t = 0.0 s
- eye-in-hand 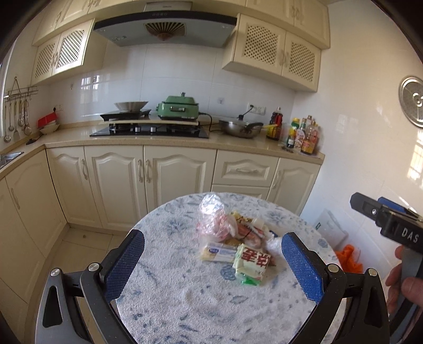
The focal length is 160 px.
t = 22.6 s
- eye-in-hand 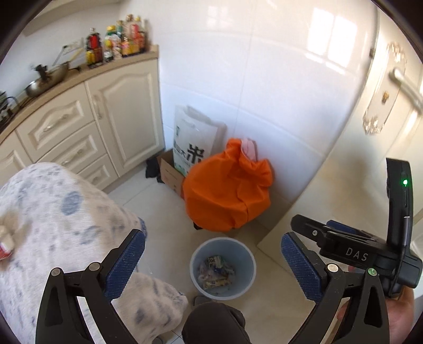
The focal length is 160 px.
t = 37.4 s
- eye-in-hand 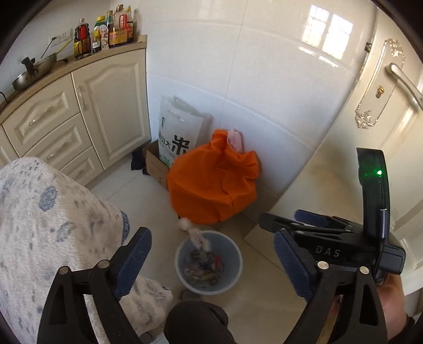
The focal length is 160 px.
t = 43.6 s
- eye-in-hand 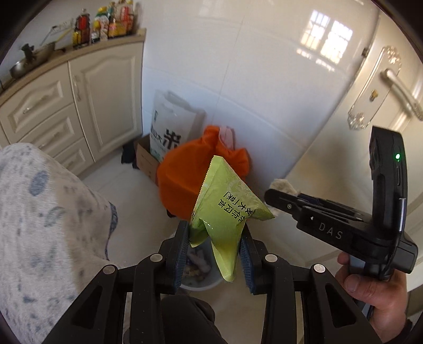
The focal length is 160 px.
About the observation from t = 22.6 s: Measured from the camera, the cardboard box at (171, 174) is 35.9 inches away.
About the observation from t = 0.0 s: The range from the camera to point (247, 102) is 49.8 inches.
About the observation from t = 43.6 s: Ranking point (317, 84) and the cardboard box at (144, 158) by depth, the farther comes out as the cardboard box at (144, 158).
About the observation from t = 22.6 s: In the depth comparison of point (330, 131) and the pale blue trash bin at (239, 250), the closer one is point (330, 131).
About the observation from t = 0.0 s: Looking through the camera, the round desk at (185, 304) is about 9.0 inches away.
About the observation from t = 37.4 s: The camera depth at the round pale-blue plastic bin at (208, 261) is 28.1 inches.
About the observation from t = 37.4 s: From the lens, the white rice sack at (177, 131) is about 26.2 inches away.
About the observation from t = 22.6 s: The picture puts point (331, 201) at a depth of 15.6 inches.
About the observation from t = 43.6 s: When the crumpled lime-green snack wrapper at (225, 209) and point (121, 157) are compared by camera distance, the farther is point (121, 157).
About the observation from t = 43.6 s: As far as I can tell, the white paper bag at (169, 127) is 25.8 inches from the camera.
